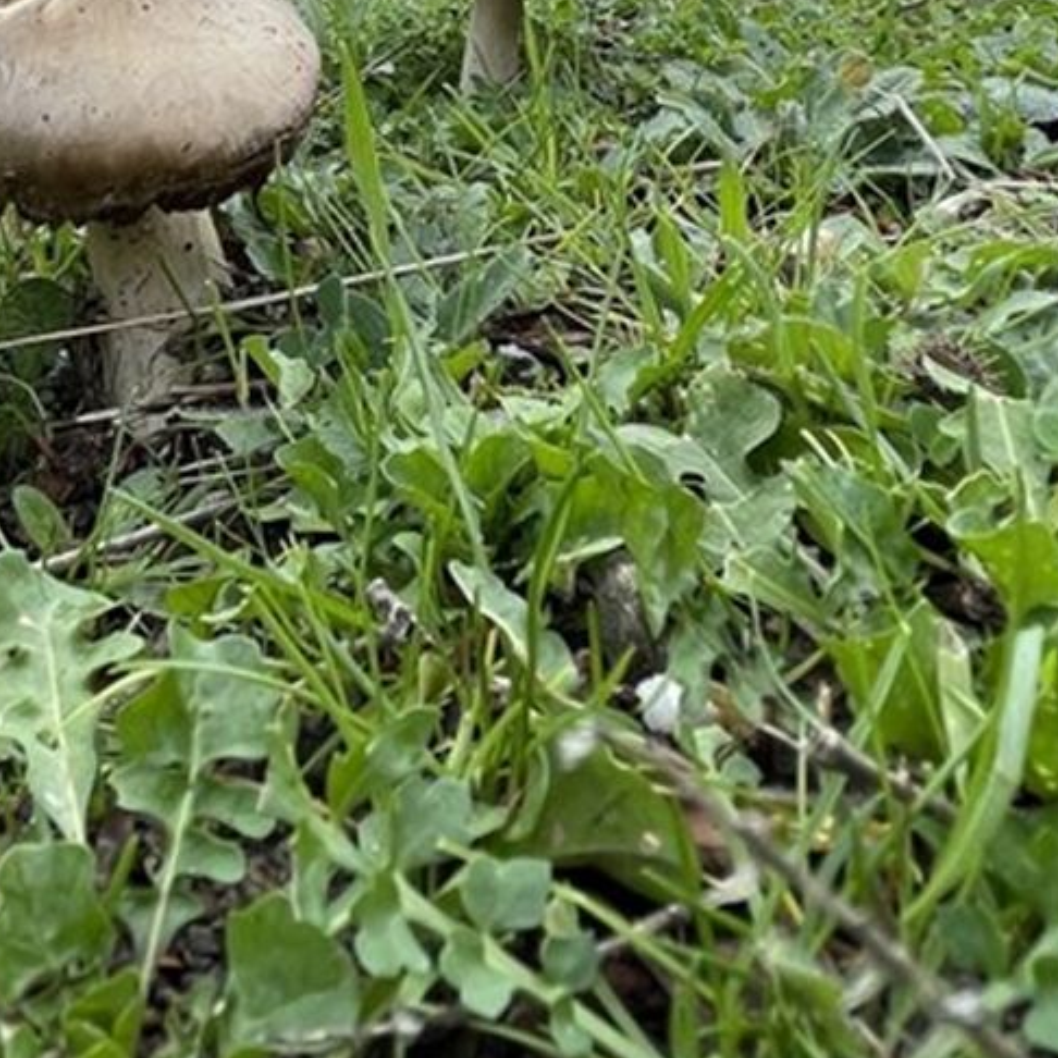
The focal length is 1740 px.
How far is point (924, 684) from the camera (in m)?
0.228
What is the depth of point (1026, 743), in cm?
20.9
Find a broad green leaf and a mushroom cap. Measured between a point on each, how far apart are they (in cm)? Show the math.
Broad green leaf: at (197, 767), depth: about 24.5 cm
Mushroom cap: at (55, 64), depth: about 32.1 cm
Difference in the image plane: about 11.2 cm
Depth difference = 32.1 - 24.5 = 7.6 cm
Distance = sqrt(difference in the image plane^2 + depth difference^2) = sqrt(11.2^2 + 7.6^2) = 13.5 cm
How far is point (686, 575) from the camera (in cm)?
26.4
